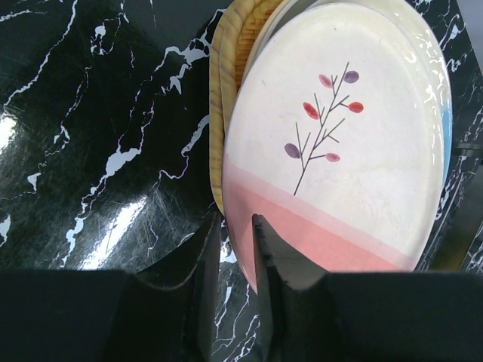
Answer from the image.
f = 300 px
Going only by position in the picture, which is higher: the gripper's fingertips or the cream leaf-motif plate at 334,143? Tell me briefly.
The cream leaf-motif plate at 334,143 is higher in the picture.
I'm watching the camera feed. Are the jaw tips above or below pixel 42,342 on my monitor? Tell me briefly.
In the picture, the jaw tips are above pixel 42,342.
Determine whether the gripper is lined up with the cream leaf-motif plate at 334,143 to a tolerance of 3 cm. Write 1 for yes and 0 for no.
0
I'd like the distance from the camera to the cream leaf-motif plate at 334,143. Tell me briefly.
About 18.5 cm.
